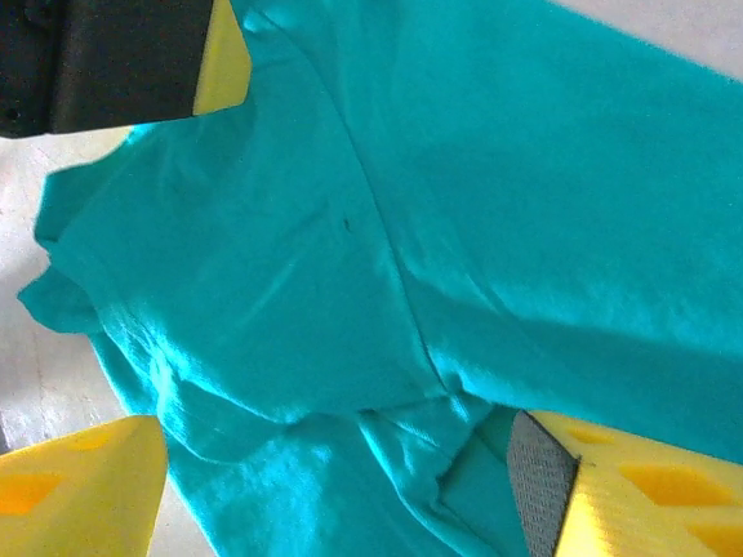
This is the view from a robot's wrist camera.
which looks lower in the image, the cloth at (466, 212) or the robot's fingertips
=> the robot's fingertips
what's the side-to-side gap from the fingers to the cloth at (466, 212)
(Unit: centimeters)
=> right by 4.2
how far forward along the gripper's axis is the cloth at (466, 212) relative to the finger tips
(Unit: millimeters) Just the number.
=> 83
